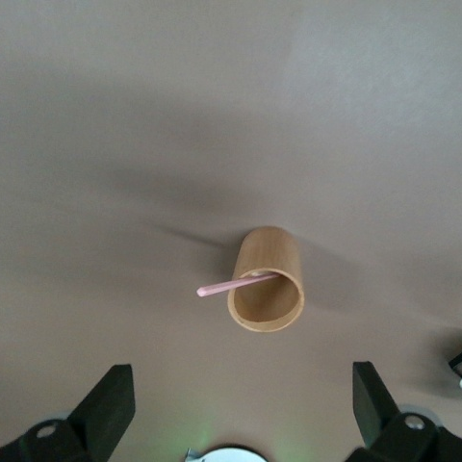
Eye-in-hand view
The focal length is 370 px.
| end effector tip to the cup at (266, 305) distance | 286 millimeters |
